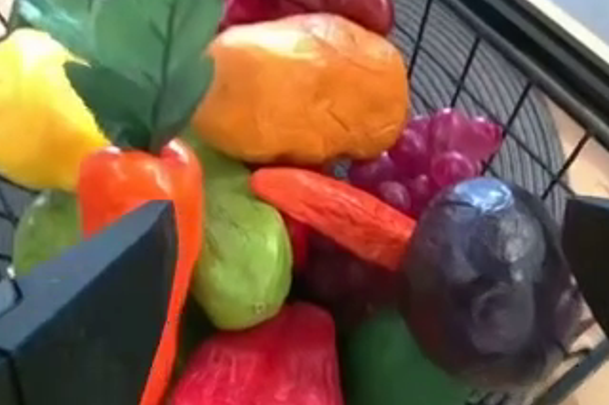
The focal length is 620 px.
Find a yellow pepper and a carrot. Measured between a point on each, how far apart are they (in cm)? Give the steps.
Yellow pepper: at (31, 132), depth ≈ 21.8 cm
Carrot: at (311, 198), depth ≈ 22.7 cm
Difference across the image ≈ 10.2 cm
Depth difference = 22.7 - 21.8 = 0.9 cm
Distance = sqrt(difference across the image^2 + depth difference^2) = sqrt(10.2^2 + 0.9^2) = 10.2 cm
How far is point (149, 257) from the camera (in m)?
0.092
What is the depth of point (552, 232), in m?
0.194
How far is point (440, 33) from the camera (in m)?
0.394
